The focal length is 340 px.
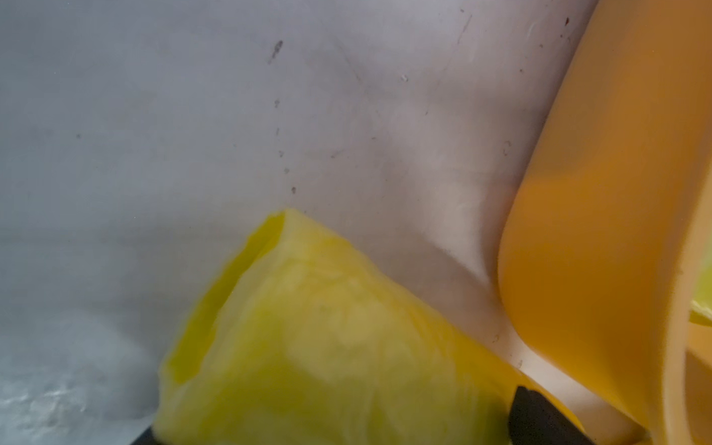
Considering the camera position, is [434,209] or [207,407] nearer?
[207,407]

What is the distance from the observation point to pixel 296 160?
0.105 metres

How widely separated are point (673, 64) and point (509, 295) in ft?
0.264

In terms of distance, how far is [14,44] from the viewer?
81 millimetres

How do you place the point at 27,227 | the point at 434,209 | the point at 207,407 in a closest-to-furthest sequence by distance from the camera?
the point at 207,407
the point at 27,227
the point at 434,209

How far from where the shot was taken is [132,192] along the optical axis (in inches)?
3.60

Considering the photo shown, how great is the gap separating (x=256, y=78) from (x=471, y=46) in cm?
7.8

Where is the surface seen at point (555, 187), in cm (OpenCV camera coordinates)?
(6.7, -1.1, 11.0)

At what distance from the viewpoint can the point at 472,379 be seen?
87 millimetres

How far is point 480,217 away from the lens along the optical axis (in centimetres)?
13.3

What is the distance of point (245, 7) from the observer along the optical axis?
96 mm

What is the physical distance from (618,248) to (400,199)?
2.54 inches

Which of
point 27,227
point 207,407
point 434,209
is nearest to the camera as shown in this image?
point 207,407

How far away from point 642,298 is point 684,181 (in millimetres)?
27

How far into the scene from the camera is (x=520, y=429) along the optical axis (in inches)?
3.41

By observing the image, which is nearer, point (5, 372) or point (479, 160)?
point (5, 372)

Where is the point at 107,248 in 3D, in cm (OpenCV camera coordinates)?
(-6.3, 0.6, 9.1)

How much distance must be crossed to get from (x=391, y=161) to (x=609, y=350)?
80mm

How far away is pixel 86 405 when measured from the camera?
0.093 meters

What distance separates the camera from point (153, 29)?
0.089 m

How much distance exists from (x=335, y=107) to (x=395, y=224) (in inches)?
1.64

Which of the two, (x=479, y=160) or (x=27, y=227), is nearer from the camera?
(x=27, y=227)

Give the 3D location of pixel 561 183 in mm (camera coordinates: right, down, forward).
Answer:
(68, -12, 107)
